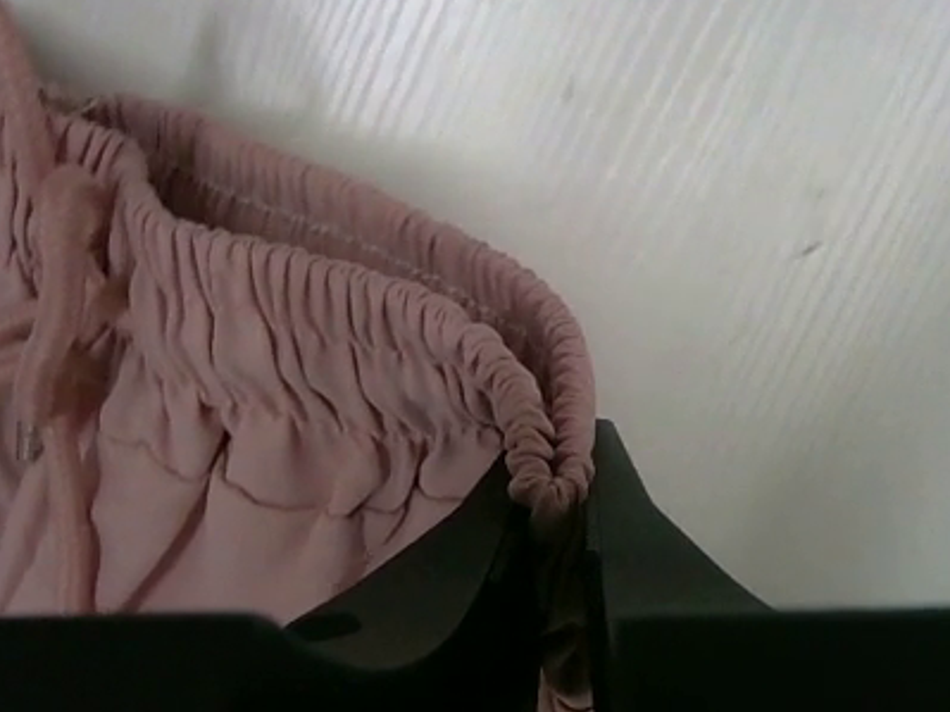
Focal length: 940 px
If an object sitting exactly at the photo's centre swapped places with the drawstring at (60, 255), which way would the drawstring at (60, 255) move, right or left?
right
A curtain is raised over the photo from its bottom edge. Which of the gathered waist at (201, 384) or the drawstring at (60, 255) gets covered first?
the gathered waist
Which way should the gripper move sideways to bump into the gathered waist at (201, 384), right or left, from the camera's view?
left
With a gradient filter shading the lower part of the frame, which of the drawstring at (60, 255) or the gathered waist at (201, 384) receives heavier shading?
the gathered waist
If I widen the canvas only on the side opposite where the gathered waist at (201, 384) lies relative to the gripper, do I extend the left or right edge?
right
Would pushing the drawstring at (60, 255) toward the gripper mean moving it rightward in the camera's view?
yes
